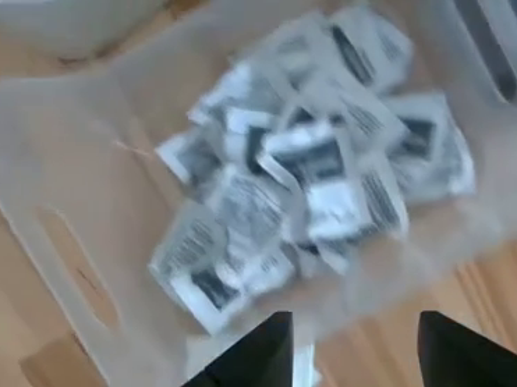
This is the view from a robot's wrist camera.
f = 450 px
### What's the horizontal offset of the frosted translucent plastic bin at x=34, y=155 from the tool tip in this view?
That's 16.1 centimetres to the left.

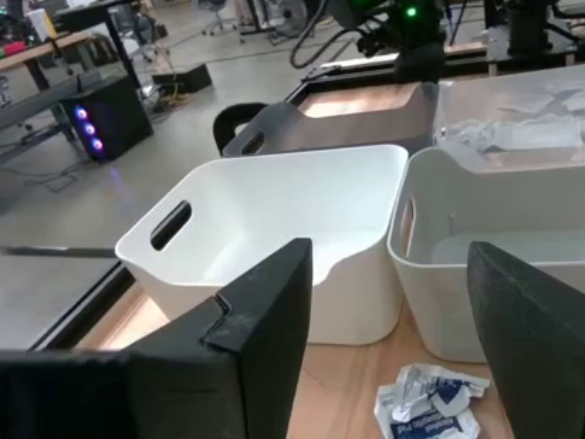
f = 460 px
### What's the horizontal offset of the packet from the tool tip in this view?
That's 2.9 centimetres to the right.

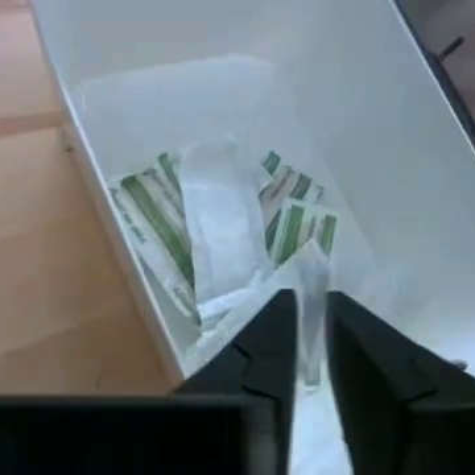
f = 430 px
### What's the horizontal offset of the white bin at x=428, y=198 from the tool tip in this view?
That's 5.9 centimetres to the right.

